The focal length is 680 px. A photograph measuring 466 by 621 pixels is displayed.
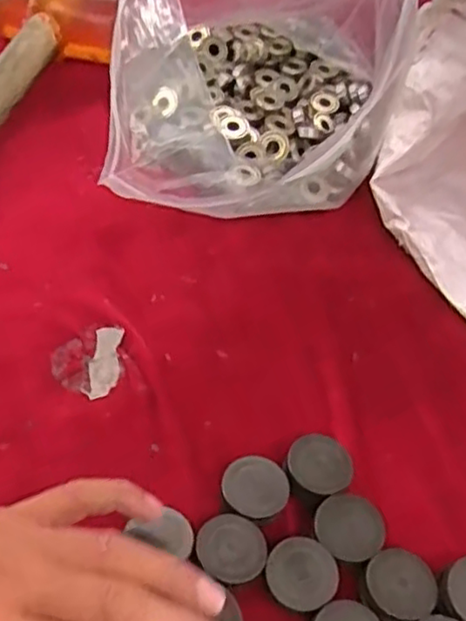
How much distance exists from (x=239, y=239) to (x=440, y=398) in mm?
155

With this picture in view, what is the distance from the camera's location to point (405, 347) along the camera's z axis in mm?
410

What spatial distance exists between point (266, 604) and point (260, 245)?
0.222m

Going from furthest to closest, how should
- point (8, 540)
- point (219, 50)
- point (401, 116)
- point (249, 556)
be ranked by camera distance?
1. point (219, 50)
2. point (401, 116)
3. point (249, 556)
4. point (8, 540)

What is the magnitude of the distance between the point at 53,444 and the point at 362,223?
0.245 metres

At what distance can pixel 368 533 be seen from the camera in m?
0.319

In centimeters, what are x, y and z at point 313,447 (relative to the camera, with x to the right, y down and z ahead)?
(4.0, 7.0, 34.5)

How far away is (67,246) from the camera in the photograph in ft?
1.395

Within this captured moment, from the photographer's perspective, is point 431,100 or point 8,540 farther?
point 431,100

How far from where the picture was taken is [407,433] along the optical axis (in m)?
0.373

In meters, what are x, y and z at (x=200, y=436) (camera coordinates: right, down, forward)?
(-0.017, 0.067, 0.356)

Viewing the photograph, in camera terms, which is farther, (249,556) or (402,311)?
(402,311)

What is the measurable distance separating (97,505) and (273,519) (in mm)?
88

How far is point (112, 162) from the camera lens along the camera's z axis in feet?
1.282

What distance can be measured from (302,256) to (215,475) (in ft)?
0.530

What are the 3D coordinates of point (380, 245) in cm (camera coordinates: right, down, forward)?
(9.3, -4.0, 45.3)

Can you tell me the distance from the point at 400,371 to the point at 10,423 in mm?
221

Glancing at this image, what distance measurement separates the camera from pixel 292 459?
342mm

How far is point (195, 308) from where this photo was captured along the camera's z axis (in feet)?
1.355

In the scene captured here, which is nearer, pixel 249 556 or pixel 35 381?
pixel 249 556

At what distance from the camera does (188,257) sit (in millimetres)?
431

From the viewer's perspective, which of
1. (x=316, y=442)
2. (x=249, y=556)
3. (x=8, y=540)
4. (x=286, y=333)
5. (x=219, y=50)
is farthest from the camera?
(x=219, y=50)

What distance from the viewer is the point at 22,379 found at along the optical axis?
367 millimetres
